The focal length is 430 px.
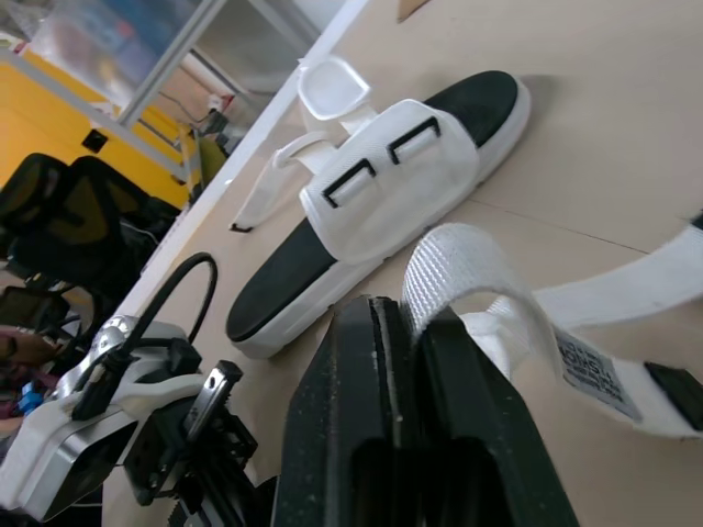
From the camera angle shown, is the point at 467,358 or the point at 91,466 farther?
the point at 91,466

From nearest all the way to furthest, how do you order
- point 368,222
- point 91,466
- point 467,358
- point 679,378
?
point 467,358, point 679,378, point 91,466, point 368,222

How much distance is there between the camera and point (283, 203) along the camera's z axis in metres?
0.400

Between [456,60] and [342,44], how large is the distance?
0.282m

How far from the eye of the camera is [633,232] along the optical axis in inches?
6.43

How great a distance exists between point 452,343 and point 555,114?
20.6cm

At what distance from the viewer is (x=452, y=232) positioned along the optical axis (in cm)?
8.2

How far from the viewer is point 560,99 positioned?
0.755 feet

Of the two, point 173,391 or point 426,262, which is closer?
point 426,262

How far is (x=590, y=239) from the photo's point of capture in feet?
0.574

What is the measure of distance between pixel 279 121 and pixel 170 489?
18.24 inches

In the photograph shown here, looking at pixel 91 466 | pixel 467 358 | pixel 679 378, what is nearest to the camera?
pixel 467 358

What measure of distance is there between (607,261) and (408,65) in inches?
11.32

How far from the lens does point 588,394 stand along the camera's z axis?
4.11 inches

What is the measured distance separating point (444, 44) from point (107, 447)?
0.366 meters

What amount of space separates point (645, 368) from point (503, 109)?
15.8cm

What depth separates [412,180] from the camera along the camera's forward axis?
239 mm

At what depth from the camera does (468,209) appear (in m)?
0.237

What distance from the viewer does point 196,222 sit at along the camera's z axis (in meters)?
0.578

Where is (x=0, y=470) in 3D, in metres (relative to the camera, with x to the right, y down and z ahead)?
(-0.137, 0.080, 0.165)

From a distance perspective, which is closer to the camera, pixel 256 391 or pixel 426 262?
pixel 426 262

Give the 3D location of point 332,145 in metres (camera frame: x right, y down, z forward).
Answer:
(-0.014, -0.082, 0.297)

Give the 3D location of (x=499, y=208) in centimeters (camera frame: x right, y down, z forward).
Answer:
(7.5, -2.9, 22.1)
